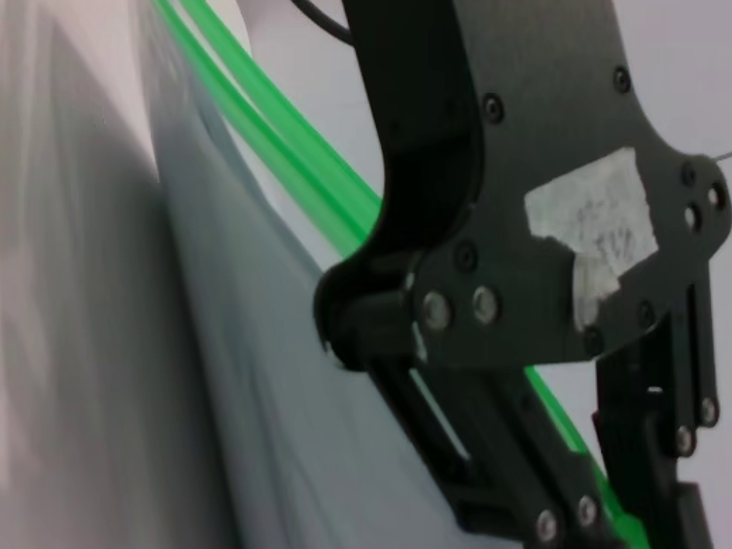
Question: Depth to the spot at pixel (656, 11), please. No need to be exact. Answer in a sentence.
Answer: The spot at pixel (656, 11) sits about 58 centimetres away.

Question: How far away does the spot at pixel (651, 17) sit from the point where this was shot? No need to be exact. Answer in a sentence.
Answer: The depth is 58 centimetres.

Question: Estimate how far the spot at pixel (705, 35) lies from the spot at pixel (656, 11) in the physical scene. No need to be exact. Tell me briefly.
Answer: Roughly 4 centimetres in a straight line.

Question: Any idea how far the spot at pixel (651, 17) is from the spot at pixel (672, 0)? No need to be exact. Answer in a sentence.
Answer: I get 2 centimetres.

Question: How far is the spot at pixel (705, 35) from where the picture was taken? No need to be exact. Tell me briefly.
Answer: Somewhere near 56 centimetres.

